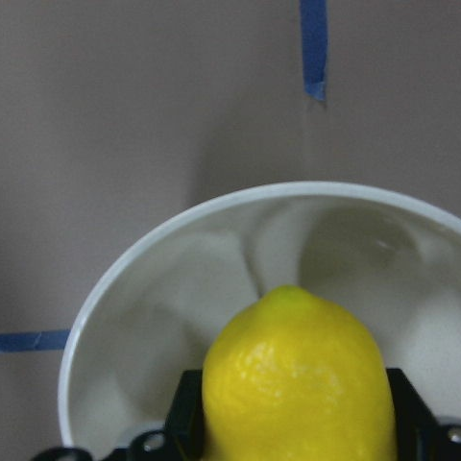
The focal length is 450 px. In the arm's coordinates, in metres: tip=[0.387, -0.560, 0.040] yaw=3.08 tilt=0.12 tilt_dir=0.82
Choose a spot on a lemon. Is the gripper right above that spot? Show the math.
Lemon: pixel (296, 383)
Spot straight below the gripper: (292, 339)
Gap right in the picture ≈ 0.001 m
Gap up in the picture ≈ 0.025 m, after correcting for the viewing angle (in raw pixels, the point is below the landing spot)
Picture right, in the arm's axes = (cos(yaw), sin(yaw)) = (cos(3.08), sin(3.08)) = (-0.998, 0.062)
Picture up, in the arm's axes = (-sin(yaw), cos(yaw)) = (-0.062, -0.998)
Move = gap right · picture right + gap up · picture up = 0.001 · (-0.998, 0.062) + 0.025 · (-0.062, -0.998) = (-0.003, -0.025) m
Goal = tip + move = (0.387, -0.560) + (-0.003, -0.025) = (0.384, -0.585) m
Length of the move = √((-0.003)² + (-0.025)²) = 0.025 m
Lined up (within 0.02 m)? 0.025 ≥ 0.02, so no
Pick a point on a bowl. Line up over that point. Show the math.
Bowl: pixel (455, 316)
Spot straight below the gripper: (292, 339)
Gap right in the picture ≈ 0.065 m
Gap up in the picture ≈ 0.016 m
Picture right, in the arm's axes = (cos(yaw), sin(yaw)) = (cos(3.08), sin(3.08)) = (-0.998, 0.062)
Picture up, in the arm's axes = (-sin(yaw), cos(yaw)) = (-0.062, -0.998)
Move = gap right · picture right + gap up · picture up = 0.065 · (-0.998, 0.062) + 0.016 · (-0.062, -0.998) = (-0.066, -0.012) m
Goal = tip + move = (0.387, -0.560) + (-0.066, -0.012) = (0.321, -0.572) m
Length of the move = √((-0.066)² + (-0.012)²) = 0.067 m
Lined up before the move (within 0.02 m)? 0.067 ≥ 0.02, so no
